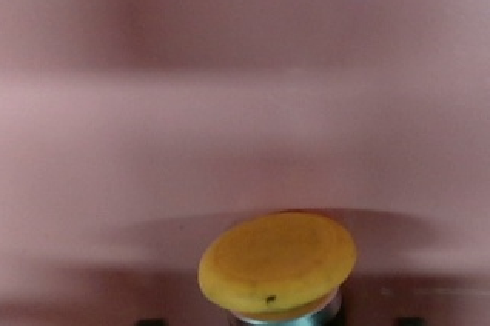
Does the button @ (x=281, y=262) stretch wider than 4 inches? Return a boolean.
False
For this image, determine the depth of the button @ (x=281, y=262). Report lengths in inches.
About 5.9 inches.
